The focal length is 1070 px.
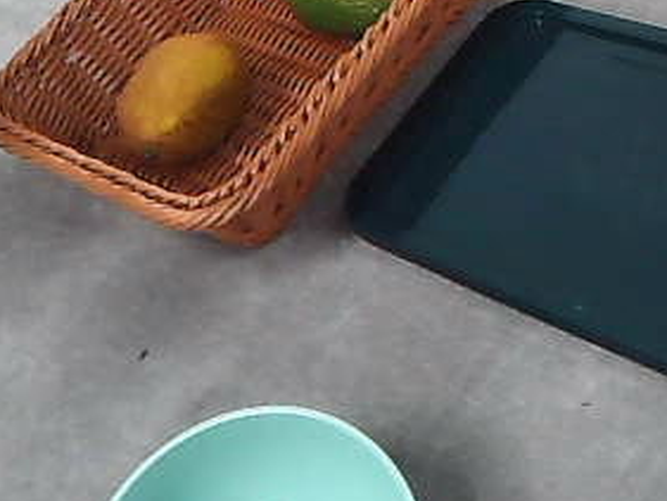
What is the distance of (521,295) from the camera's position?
0.44 metres

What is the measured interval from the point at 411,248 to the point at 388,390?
6.8cm

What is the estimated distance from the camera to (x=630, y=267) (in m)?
0.44

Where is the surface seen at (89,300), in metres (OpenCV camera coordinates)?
(-0.118, 0.024, 0.519)

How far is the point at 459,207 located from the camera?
18.93 inches

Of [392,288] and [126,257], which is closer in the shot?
[392,288]

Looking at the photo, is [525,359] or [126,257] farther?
[126,257]

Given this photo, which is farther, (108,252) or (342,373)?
(108,252)

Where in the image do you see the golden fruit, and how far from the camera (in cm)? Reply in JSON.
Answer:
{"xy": [179, 96], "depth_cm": 50.5}

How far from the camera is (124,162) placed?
21.65 inches

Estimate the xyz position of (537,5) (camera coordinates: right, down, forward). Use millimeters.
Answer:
(104, -125, 542)

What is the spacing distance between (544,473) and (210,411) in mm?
143

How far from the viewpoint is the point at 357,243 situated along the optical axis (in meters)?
0.49

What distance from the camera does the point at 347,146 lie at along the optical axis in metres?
0.53

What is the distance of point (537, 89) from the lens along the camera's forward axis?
1.673 ft

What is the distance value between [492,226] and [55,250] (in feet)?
0.74

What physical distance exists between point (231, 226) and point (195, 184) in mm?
62

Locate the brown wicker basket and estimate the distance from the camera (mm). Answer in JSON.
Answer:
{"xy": [84, 53], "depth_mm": 568}

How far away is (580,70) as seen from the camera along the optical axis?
50.9cm
